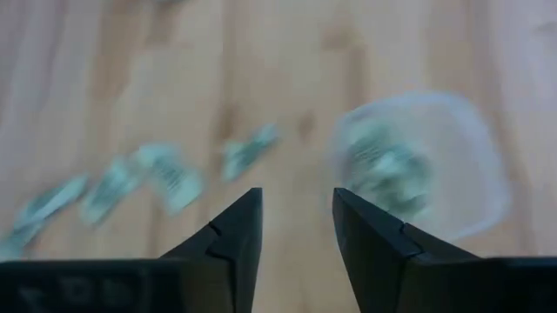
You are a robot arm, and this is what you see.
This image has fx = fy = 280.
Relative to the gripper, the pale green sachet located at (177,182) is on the left.
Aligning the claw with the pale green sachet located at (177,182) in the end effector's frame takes 0.089m to the left and 0.044m down.
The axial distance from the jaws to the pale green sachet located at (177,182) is 0.107m.
